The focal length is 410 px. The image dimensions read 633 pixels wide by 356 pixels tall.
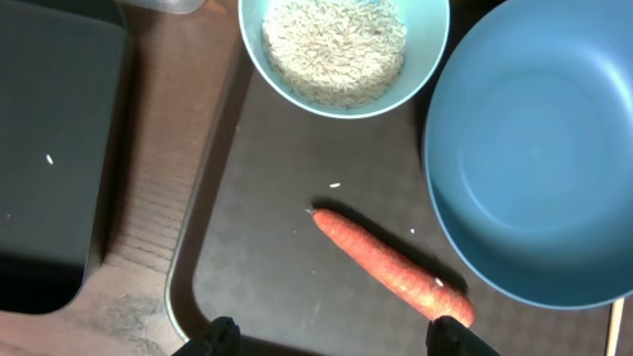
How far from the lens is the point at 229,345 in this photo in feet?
0.285

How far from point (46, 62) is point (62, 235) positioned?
110 mm

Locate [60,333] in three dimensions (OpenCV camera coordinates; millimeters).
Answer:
(-169, 103, 274)

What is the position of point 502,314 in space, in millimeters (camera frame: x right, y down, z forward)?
(138, 101, 296)

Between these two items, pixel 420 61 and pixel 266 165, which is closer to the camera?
pixel 420 61

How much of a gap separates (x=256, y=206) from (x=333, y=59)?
108mm

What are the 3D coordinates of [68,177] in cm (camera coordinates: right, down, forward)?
(-15.9, 0.0, 26.8)

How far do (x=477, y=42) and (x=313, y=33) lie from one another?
4.00 inches

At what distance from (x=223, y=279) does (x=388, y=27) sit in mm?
199

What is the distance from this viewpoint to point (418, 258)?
289 millimetres

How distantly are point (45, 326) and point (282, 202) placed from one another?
0.578 ft

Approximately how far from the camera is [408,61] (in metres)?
0.264

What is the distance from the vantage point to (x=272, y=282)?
0.922 feet

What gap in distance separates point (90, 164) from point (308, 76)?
0.492ft

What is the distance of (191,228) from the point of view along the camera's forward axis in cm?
27.4

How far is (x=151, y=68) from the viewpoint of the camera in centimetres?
27.2

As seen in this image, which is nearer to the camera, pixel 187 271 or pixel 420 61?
pixel 420 61

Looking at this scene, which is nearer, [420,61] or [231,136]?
[420,61]

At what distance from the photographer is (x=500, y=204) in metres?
0.291

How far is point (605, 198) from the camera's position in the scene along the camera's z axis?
0.292m

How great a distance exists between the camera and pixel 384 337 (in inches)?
11.39
